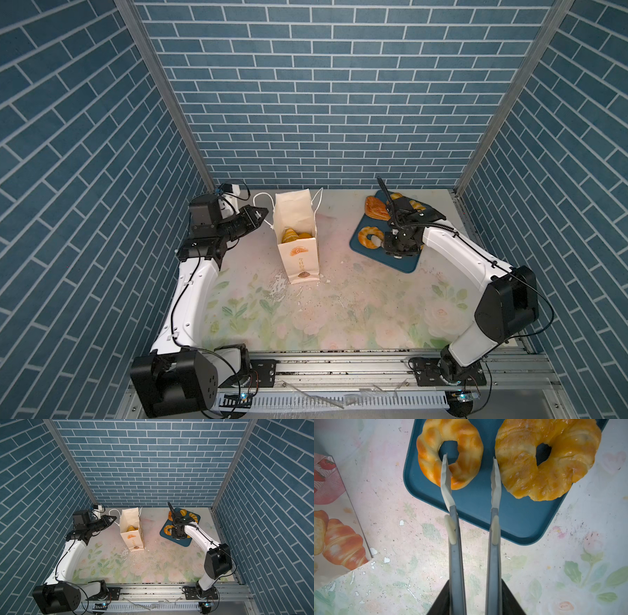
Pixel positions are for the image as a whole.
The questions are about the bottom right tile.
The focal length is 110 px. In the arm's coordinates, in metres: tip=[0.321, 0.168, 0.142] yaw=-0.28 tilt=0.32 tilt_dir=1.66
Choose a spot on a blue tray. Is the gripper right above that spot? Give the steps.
Blue tray: at (517, 521)
Spot straight below the gripper: (479, 537)
Gap right in the image ≈ 0.070 m
Gap up in the image ≈ 0.033 m
Image right, in the arm's axes = (cos(yaw), sin(yaw)) = (cos(-0.28), sin(-0.28)) = (0.961, -0.276)
Image up, in the arm's axes = (-sin(yaw), cos(yaw)) = (0.276, 0.961)
Move = gap right · image right + gap up · image up = 0.070 · (0.961, -0.276) + 0.033 · (0.276, 0.961) = (0.076, 0.012) m
Target = tip + move = (0.321, 0.168) + (0.076, 0.012) = (0.397, 0.180) m
Distance to move = √(0.076² + 0.012²) = 0.077 m
Lined up (within 0.02 m)? 0.077 ≥ 0.02, so no
